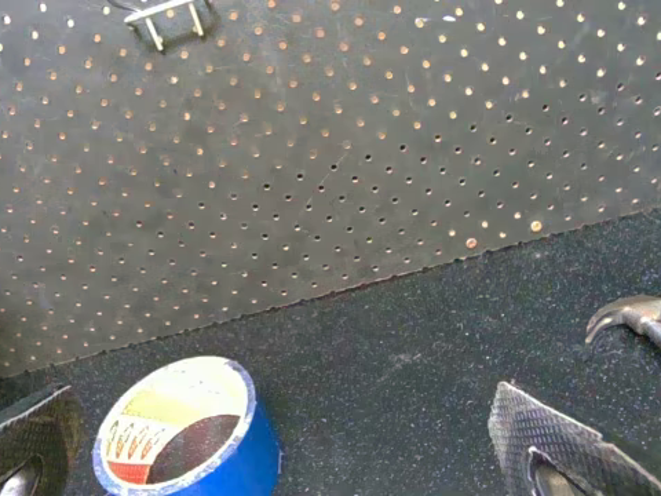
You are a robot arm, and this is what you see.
From what the wrist cam shows, up or down to be dead-on the pegboard hooks seen at (153, 32)?
Answer:
up
From what the wrist cam shows, up or down to be dead-on the tape roll seen at (185, 434)?
Answer:
down
How far sideways must you move the gripper to be aligned with the pegboard hooks seen at (153, 32)?
Answer:
left 9.0 cm
How far left or right of the fingertips is the tape roll seen at (185, 434)?
Answer:
left 6.8 cm
would 5.5 cm of forward travel leave the gripper short of the tape roll seen at (185, 434)
True or false?
Answer:
true
For alignment with the hammer seen at (653, 324), is a rightward move of the end effector required? True or false?
Answer:
true
The pegboard hooks seen at (153, 32): how far in front of the fingers, along the direction the hand points?
Answer:
24.7 cm
